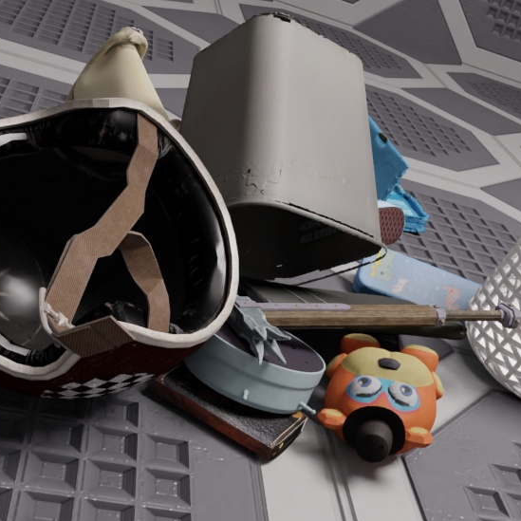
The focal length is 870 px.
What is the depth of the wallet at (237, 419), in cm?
75.7
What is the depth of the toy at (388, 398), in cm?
79.4
